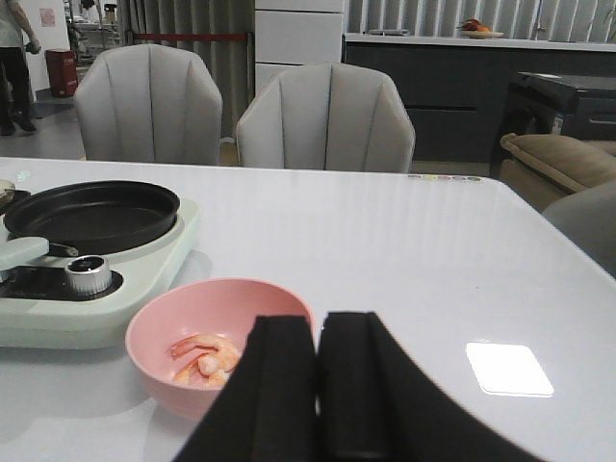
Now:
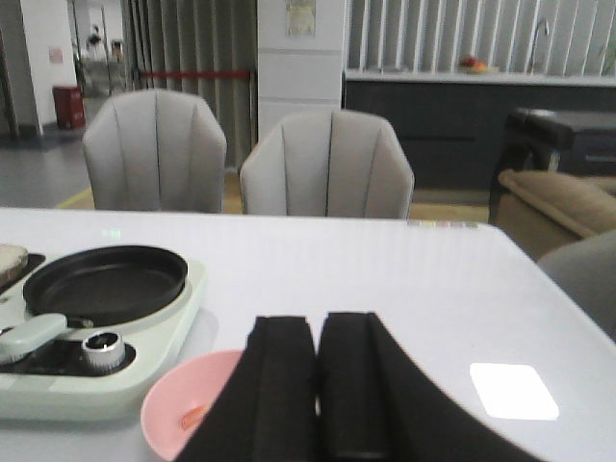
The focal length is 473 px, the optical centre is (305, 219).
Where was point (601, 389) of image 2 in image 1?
[608, 328]
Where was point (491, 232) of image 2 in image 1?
[494, 184]
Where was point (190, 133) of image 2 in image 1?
[184, 89]
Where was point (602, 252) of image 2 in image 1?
[609, 199]
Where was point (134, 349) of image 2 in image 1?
[121, 276]
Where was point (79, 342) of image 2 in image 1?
[62, 268]
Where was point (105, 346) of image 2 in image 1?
[89, 269]
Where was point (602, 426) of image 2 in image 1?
[610, 362]
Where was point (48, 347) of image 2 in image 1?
[30, 275]
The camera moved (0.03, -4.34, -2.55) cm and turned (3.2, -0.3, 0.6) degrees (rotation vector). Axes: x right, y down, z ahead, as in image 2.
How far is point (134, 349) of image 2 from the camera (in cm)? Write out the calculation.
Same point in image 1: (121, 276)
Lens distortion: small
Without the rotation = (121, 276) rotated by (-3.2, 0.3, -0.6) degrees = (123, 305)
Disparity in y = 305 − 349 = -44 px
Pixels from centre = 305 − 219 = 86 px
Depth = (focal length × move down − pixels from centre × move ahead) ÷ disparity = (473 × (-4.34) − 86 × (-2.55)) ÷ (-44) = (-2052.82 − (-219.3)) ÷ (-44) = -1833.52 ÷ (-44) = 41.7 cm
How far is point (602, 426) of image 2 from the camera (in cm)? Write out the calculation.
Same point in image 1: (610, 362)
Lens distortion: small
Without the rotation = (610, 362) rotated by (-3.2, 0.3, -0.6) degrees = (621, 389)
Disparity in y = 389 − 426 = -37 px
Pixels from centre = 389 − 219 = 170 px
Depth = (focal length × move down − pixels from centre × move ahead) ÷ disparity = (473 × (-4.34) − 170 × (-2.55)) ÷ (-37) = (-2052.82 − (-433.5)) ÷ (-37) = -1619.32 ÷ (-37) = 43.8 cm
